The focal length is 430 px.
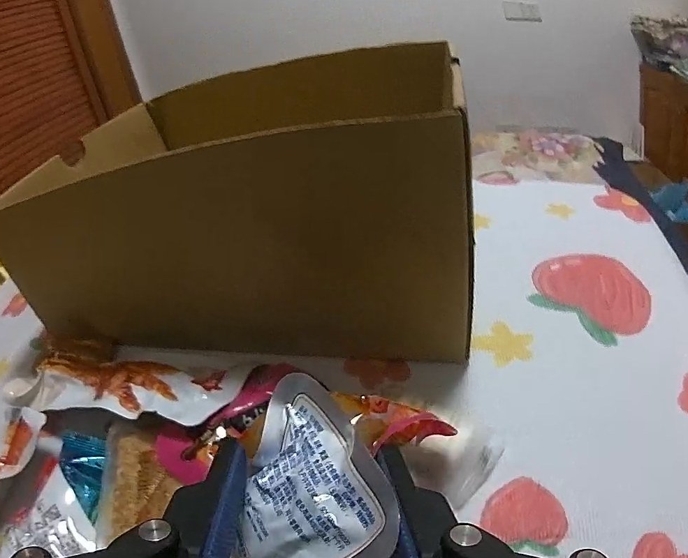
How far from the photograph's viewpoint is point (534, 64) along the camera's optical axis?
1.69 m

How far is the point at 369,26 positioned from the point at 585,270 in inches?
74.13

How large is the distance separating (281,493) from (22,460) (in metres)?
0.17

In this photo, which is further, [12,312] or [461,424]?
[12,312]

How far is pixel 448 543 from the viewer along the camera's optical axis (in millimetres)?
69

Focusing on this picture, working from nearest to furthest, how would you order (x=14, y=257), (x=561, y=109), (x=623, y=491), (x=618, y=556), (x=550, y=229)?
(x=618, y=556) → (x=623, y=491) → (x=14, y=257) → (x=550, y=229) → (x=561, y=109)

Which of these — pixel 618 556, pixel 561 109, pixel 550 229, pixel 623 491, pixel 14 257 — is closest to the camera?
pixel 618 556

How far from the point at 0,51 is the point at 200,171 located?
1.13m

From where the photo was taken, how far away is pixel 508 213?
0.31m

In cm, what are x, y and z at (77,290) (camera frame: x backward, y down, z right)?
(-23.1, 0.2, -16.5)

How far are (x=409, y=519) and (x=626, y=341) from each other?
179mm

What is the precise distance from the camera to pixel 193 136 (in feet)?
1.33

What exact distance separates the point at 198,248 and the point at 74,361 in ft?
0.43

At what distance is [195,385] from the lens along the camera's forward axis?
0.19 metres

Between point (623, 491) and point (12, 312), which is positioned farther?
point (12, 312)

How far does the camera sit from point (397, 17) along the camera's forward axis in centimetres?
168.5

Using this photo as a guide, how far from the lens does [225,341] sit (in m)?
0.23

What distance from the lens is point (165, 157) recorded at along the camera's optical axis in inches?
6.23

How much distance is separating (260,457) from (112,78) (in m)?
2.30

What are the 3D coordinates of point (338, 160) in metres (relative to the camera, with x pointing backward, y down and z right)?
(-0.147, -0.042, -0.001)

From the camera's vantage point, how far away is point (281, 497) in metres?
0.10

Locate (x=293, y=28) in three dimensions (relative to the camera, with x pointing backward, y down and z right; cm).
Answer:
(-177.9, -119.4, -21.1)

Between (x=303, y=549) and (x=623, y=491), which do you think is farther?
(x=623, y=491)
